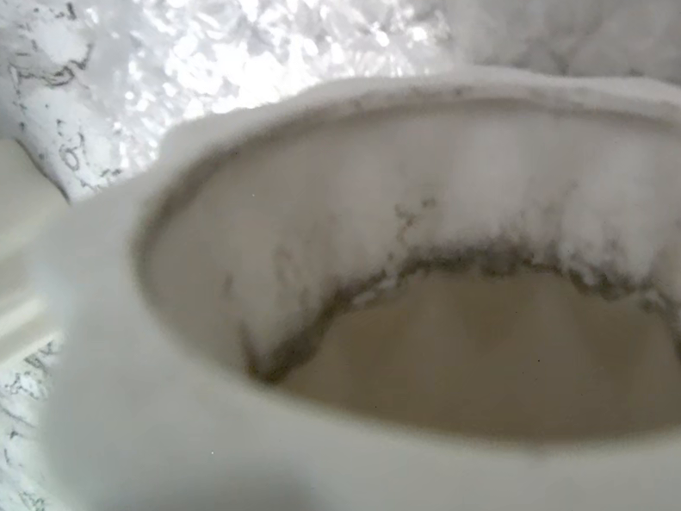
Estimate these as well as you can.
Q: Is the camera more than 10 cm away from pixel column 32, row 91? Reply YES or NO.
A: YES
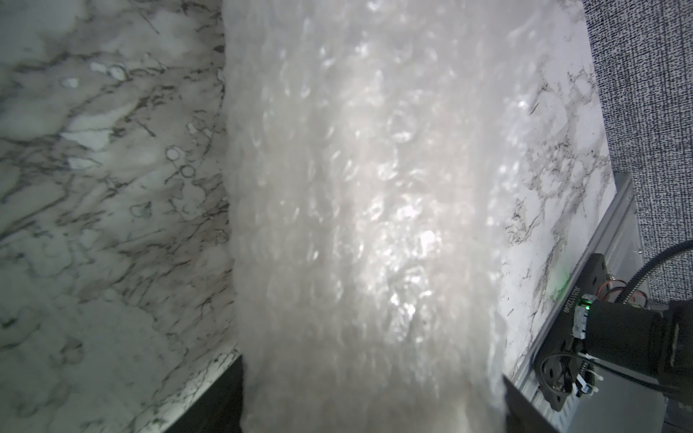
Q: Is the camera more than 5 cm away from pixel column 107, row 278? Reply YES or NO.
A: YES
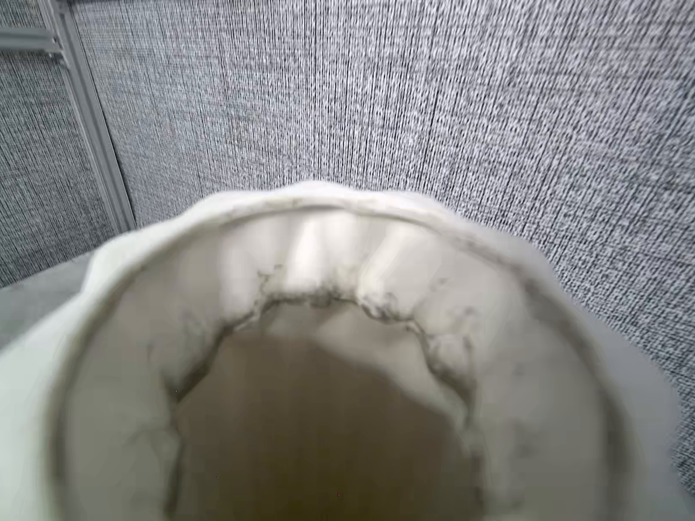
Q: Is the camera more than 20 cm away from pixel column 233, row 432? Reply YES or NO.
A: NO
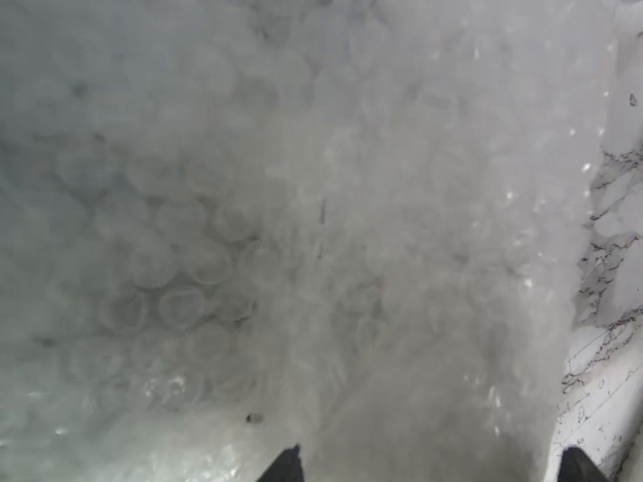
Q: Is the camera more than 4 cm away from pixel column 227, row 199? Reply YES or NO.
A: YES
